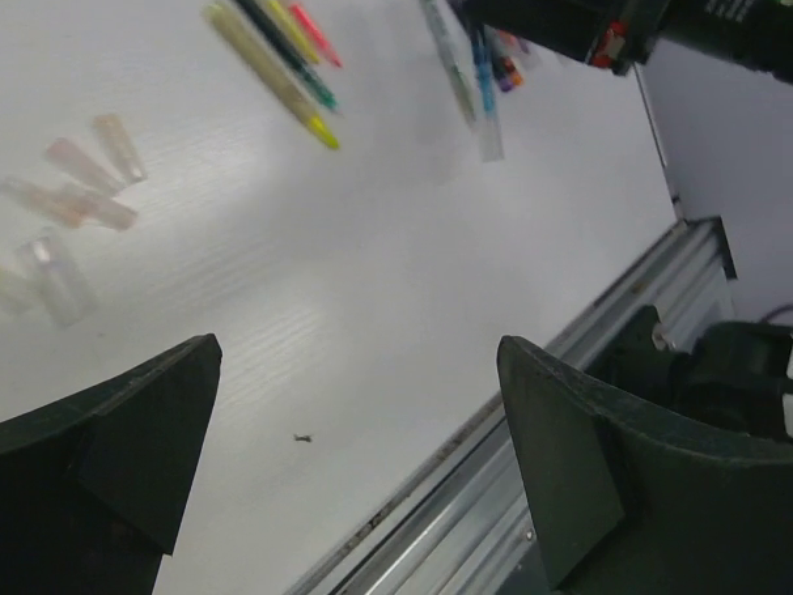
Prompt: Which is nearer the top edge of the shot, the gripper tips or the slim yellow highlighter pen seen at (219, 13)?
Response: The slim yellow highlighter pen seen at (219, 13)

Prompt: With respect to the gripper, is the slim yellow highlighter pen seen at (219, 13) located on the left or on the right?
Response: Left

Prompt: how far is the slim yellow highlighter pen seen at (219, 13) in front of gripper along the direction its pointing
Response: 212 mm

